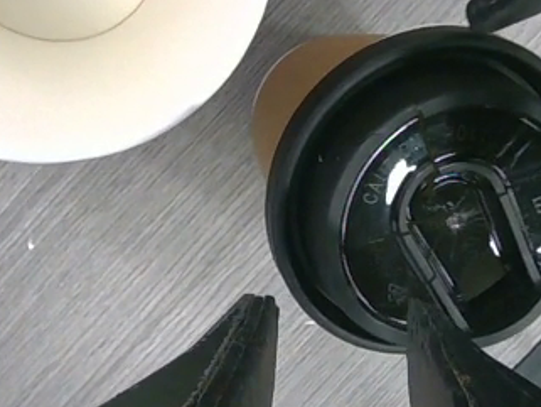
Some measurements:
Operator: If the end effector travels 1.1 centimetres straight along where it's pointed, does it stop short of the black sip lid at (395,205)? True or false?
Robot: true
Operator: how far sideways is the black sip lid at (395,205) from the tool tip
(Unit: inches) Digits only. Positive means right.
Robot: 0.5
